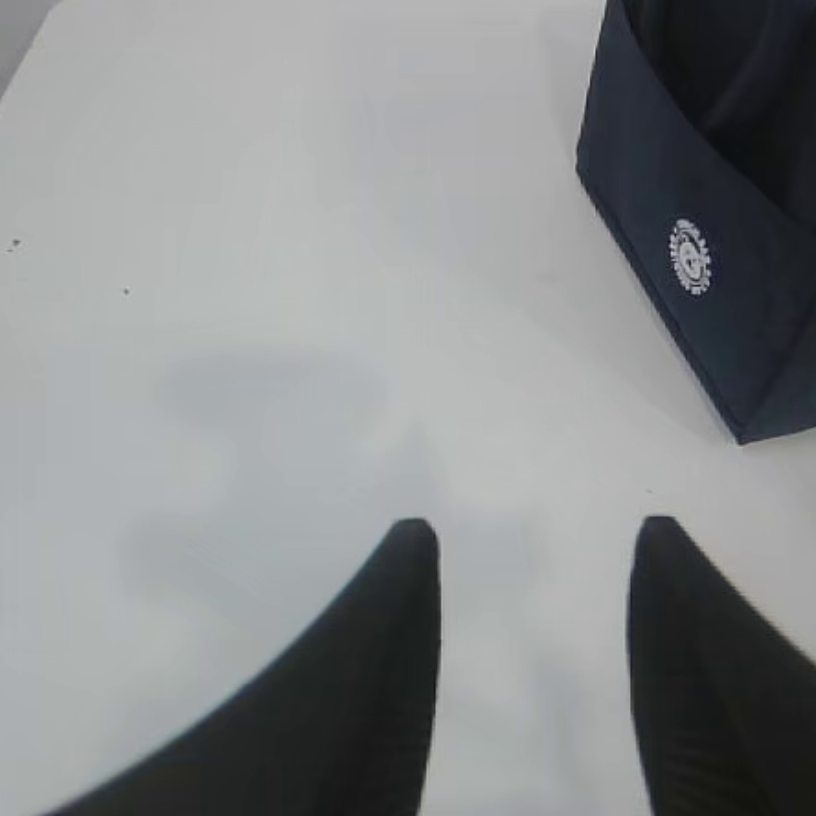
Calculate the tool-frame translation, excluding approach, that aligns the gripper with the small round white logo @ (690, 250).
7.3 centimetres right, 3.2 centimetres down
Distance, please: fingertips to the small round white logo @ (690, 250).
29.8 centimetres
